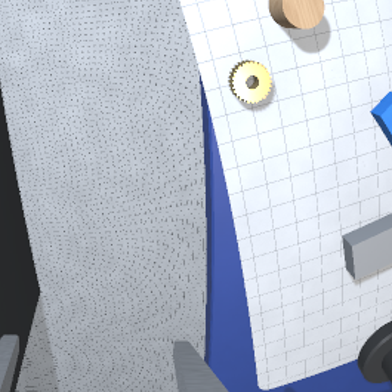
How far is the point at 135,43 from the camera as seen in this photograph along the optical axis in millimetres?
931

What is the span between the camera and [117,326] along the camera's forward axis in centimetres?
121.4

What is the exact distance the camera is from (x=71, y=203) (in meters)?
1.046

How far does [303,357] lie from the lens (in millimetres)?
464

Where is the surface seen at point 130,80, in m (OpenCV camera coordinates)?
(-0.145, -0.266, 0.961)

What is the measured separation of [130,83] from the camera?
0.963 m

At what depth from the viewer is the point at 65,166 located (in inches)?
39.66

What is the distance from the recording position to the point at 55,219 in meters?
1.054

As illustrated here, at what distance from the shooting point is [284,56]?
0.333 m

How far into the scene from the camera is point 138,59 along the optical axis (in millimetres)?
946
